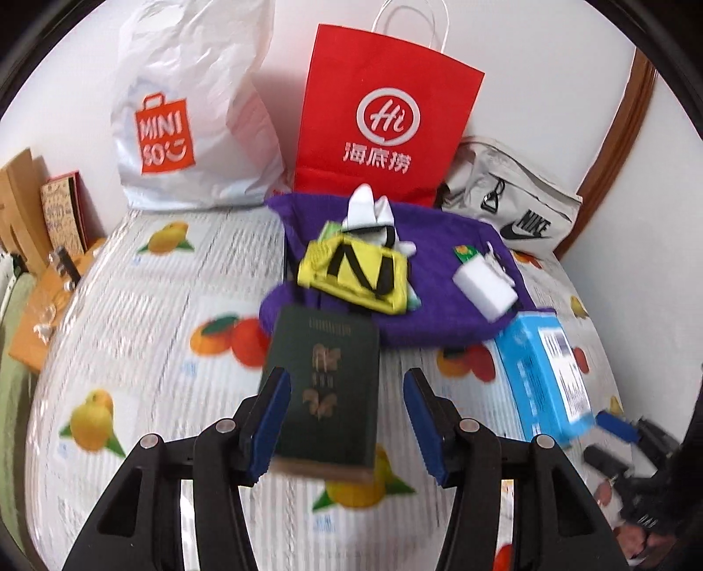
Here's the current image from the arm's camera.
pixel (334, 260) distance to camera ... 26 centimetres
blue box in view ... yes
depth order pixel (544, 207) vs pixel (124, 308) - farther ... pixel (544, 207)
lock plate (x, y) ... not visible
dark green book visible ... yes
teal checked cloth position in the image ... teal checked cloth not found
